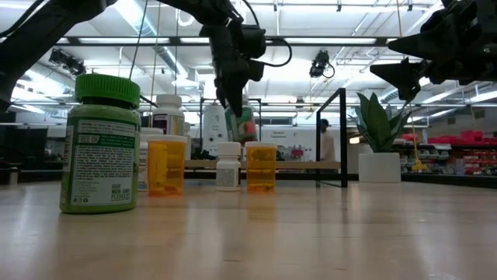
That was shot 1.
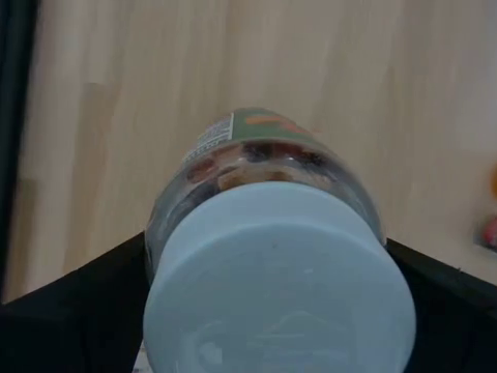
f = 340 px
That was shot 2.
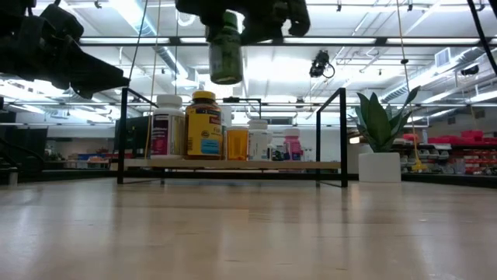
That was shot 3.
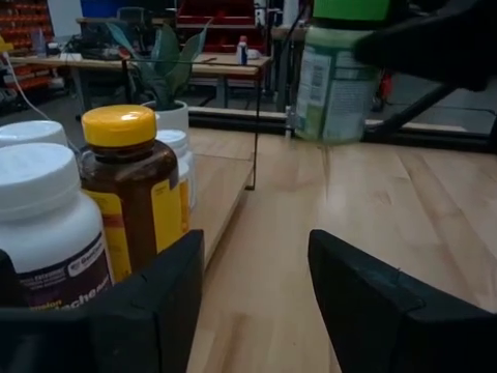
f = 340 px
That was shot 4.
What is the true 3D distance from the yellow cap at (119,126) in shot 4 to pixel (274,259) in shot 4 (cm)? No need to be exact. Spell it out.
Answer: Twenty-three centimetres.
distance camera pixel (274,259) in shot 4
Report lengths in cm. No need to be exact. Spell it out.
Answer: Thirty-seven centimetres.
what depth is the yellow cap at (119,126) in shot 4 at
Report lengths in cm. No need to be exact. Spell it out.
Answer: Twenty centimetres.
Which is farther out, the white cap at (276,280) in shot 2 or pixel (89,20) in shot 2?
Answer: Pixel (89,20) in shot 2.
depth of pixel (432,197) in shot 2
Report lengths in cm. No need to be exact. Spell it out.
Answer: Twenty-six centimetres.
